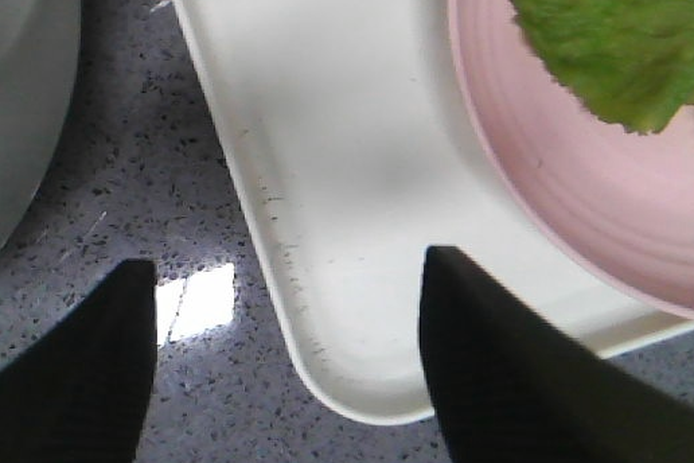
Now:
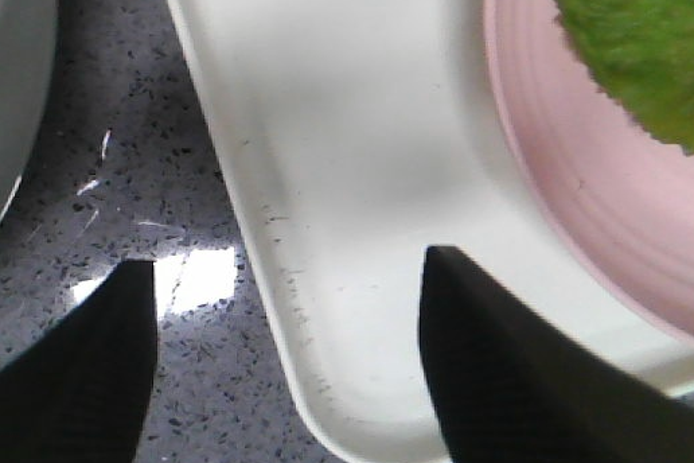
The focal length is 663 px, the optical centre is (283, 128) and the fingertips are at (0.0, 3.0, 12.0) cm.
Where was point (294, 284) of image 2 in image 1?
[290, 257]
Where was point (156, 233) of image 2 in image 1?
[167, 214]
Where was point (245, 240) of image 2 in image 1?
[246, 216]
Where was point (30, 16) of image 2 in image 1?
[56, 21]
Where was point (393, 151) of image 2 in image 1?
[376, 140]
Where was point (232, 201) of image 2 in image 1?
[233, 182]
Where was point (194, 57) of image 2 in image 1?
[198, 56]
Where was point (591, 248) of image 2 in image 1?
[552, 221]
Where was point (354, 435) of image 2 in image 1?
[345, 391]
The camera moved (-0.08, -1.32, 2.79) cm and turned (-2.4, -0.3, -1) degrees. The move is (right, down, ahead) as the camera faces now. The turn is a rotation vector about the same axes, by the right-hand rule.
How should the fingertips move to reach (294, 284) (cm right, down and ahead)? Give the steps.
Same point in image 1: (290, 257)
Lens distortion: small
Corrected for the turn = (290, 257) rotated by (2.4, 0.3, 1) degrees = (291, 229)
Disparity in y = 229 - 284 = -55 px
Pixels from centre = 229 - 128 = 101 px
Depth = (focal length * move down - pixels from centre * move ahead) / disparity = (663 * (-1.32) - 101 * 2.79) / (-55) = (-875.16 - 281.79) / (-55) = -1156.95 / (-55) = 21.0 cm
Right of the camera = (x - centre x) * depth / focal length = (294 - 283) * 21.0 / 663 = 0.3 cm
Down from the camera = (y - centre y) * depth / focal length = (284 - 128) * 21.0 / 663 = 4.9 cm
From the fingertips = (right, down, depth) - fingertips = (0.3, 4.9, 21.0) - (0.0, 3.0, 12.0) = (0.3, 1.9, 9.0) cm
Between the fingers? no
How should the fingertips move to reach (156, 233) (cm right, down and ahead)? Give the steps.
Same point in image 1: (167, 214)
Lens distortion: small
Corrected for the turn = (167, 214) rotated by (2.4, 0.3, 1) degrees = (170, 184)
Disparity in y = 184 - 233 = -49 px
Pixels from centre = 184 - 128 = 56 px
Depth = (focal length * move down - pixels from centre * move ahead) / disparity = (663 * (-1.32) - 56 * 2.79) / (-49) = (-875.16 - 156.24) / (-49) = -1031.4 / (-49) = 21.0 cm
Right of the camera = (x - centre x) * depth / focal length = (156 - 283) * 21.0 / 663 = -4.0 cm
Down from the camera = (y - centre y) * depth / focal length = (233 - 128) * 21.0 / 663 = 3.3 cm
From the fingertips = (right, down, depth) - fingertips = (-4.0, 3.3, 21.0) - (0.0, 3.0, 12.0) = (-4.0, 0.3, 9.0) cm
Between the fingers? no
